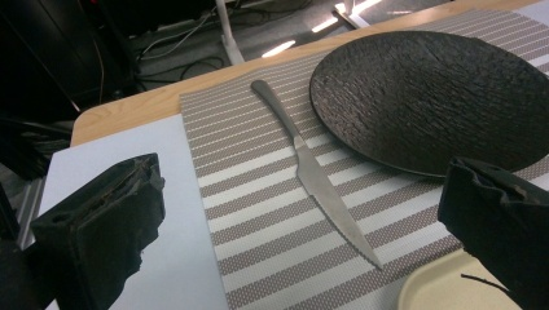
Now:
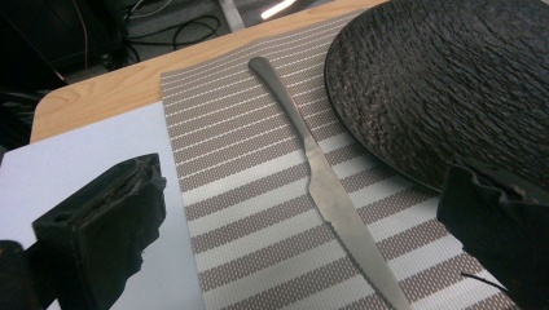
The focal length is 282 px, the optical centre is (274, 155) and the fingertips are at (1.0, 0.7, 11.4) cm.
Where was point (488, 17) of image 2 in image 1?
[436, 49]
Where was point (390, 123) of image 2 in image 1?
[361, 124]
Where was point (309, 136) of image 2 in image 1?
[298, 136]
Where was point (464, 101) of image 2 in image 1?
[416, 109]
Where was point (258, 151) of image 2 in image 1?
[258, 148]
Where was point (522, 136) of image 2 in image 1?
[458, 132]
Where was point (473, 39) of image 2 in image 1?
[425, 65]
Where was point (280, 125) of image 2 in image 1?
[275, 129]
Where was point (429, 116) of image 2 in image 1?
[389, 120]
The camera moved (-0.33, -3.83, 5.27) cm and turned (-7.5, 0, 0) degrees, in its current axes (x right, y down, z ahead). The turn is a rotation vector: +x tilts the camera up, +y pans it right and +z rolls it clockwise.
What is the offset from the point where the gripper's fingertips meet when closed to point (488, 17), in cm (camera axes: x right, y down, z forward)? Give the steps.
Same point in image 1: (436, 49)
Lens distortion: small
With the camera's turn undone = (436, 49) rotated by (7.5, 0, 0) degrees = (446, 4)
Parallax in x = 446 − 488 = -42 px
Pixels from centre = 446 − 274 = 172 px
Depth = (focal length × move right − pixels from centre × move ahead) / parallax = (282 × (-0.33) − 172 × 5.27) / (-42) = (-93.06 − 906.44) / (-42) = -999.5 / (-42) = 23.8 cm
Right of the camera ≈ 18.3 cm
Down from the camera ≈ -11.8 cm
From the fingertips = (right, down, depth) − fingertips = (18.3, -11.8, 23.8) − (1.0, 0.7, 11.4) = (17.3, -12.5, 12.4) cm
Between the fingers? no
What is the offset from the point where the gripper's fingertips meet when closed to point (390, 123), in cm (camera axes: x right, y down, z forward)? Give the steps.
Same point in image 1: (361, 124)
Lens distortion: small
With the camera's turn undone = (361, 124) rotated by (7.5, 0, 0) degrees = (363, 86)
Parallax in y = 86 − 123 = -37 px
Pixels from centre = 86 − 155 = -69 px
Depth = (focal length × move down − pixels from centre × move ahead) / parallax = (282 × (-3.83) − (-69) × 5.27) / (-37) = (-1080.06 − (-363.63)) / (-37) = -716.43 / (-37) = 19.4 cm
Right of the camera = (x − centre x) × depth / focal length = (390 − 274) × 19.4 / 282 = 8.0 cm
Down from the camera = (y − centre y) × depth / focal length = (123 − 155) × 19.4 / 282 = -2.2 cm
From the fingertips = (right, down, depth) − fingertips = (8.0, -2.2, 19.4) − (1.0, 0.7, 11.4) = (7.0, -2.9, 8.0) cm
Between the fingers? no
